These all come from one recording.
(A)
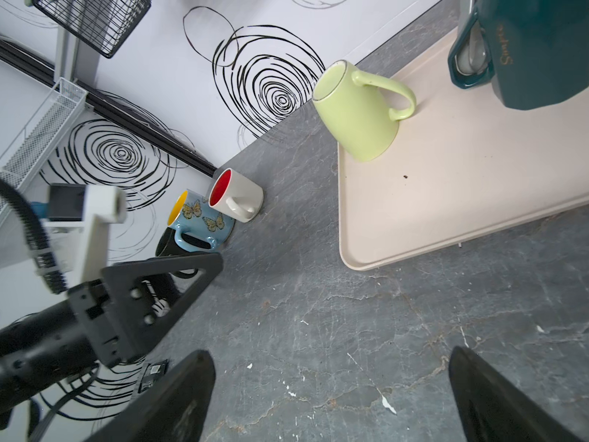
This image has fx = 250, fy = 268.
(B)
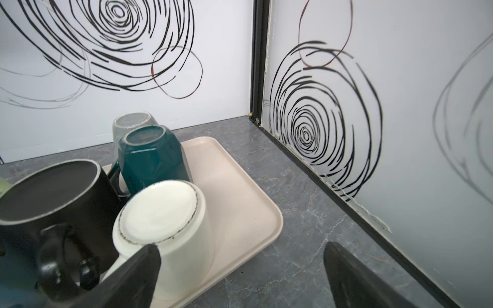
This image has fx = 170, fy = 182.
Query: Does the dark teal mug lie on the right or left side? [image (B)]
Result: Left.
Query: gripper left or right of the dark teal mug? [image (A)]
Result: Left.
